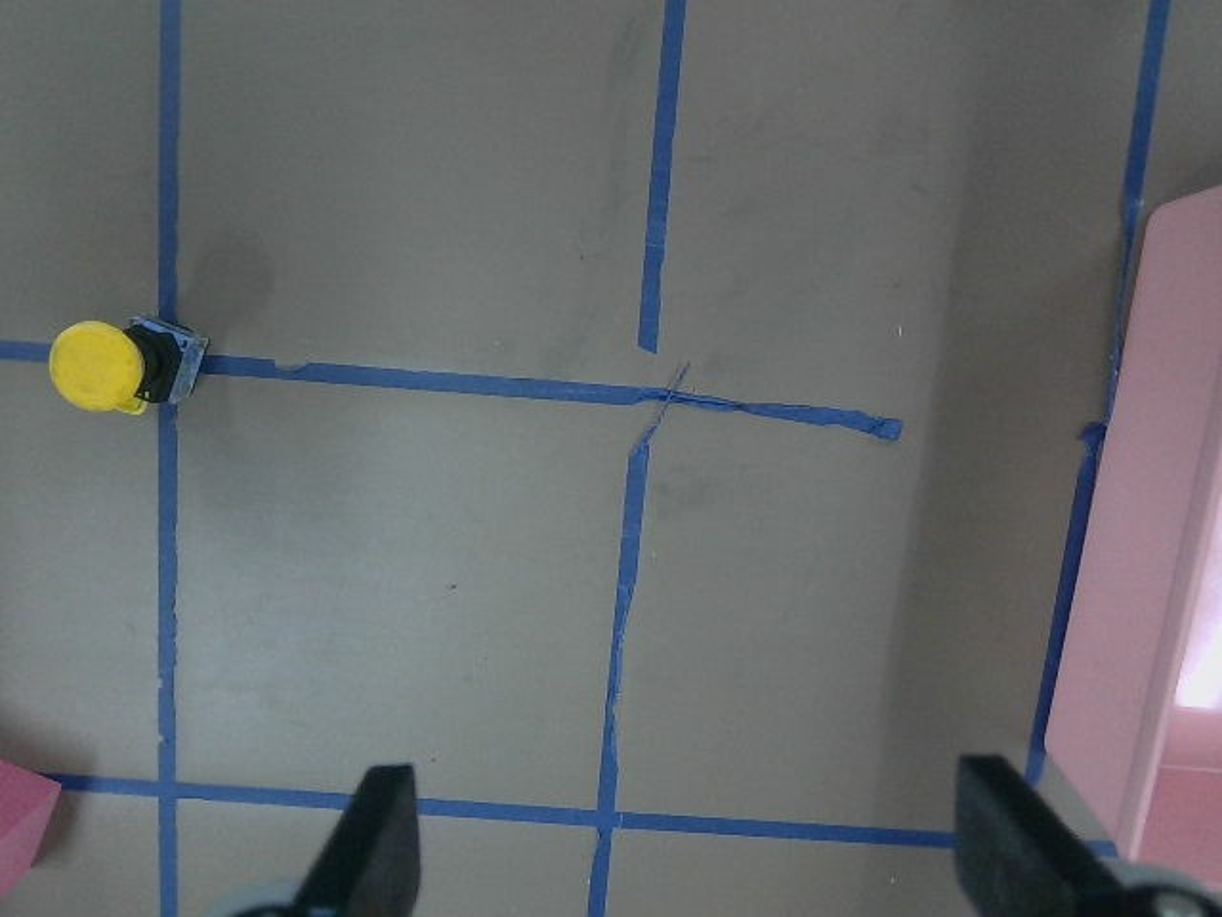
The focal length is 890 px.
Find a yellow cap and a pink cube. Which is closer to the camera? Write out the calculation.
Yellow cap: pixel (96, 358), depth ≈ 37.2 cm
Pink cube: pixel (27, 793), depth ≈ 46.9 cm
Depths: 37.2 < 46.9
Closer: yellow cap
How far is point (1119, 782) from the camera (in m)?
0.405
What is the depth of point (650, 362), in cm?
45.2
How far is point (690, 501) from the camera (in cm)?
46.4
